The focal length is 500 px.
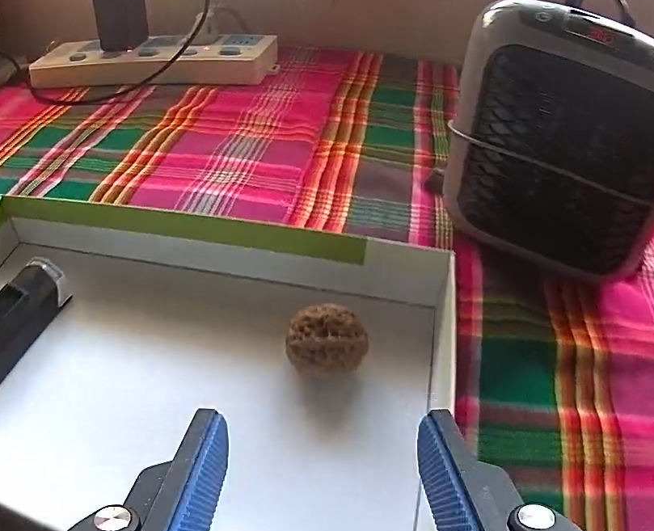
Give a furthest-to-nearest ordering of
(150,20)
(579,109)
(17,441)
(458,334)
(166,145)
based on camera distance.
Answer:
(150,20) > (166,145) > (458,334) > (579,109) > (17,441)

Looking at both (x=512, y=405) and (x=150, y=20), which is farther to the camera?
(x=150, y=20)

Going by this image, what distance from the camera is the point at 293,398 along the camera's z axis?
19.1 centimetres

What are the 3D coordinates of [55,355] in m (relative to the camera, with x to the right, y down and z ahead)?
(-0.123, 0.039, 0.199)

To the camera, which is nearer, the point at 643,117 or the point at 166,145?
the point at 643,117

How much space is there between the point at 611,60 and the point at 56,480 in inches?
11.08

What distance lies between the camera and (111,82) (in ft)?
1.380

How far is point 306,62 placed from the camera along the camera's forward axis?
1.505 feet

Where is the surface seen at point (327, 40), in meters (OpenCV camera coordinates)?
(0.001, -0.239, 0.489)

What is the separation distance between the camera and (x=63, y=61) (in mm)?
427

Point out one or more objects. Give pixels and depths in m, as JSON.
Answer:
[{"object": "brown walnut", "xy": [328, 341], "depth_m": 0.183}, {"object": "grey heater", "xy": [565, 143], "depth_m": 0.201}, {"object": "white tray", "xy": [403, 272], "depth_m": 0.216}]

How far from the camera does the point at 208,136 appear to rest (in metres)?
0.341

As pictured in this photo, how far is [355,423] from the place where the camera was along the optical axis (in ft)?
0.603

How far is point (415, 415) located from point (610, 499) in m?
0.091

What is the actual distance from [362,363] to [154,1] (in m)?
0.481

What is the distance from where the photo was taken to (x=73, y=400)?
18.3 centimetres

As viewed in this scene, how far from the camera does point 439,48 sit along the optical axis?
0.472 metres

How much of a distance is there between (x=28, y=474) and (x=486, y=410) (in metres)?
0.187
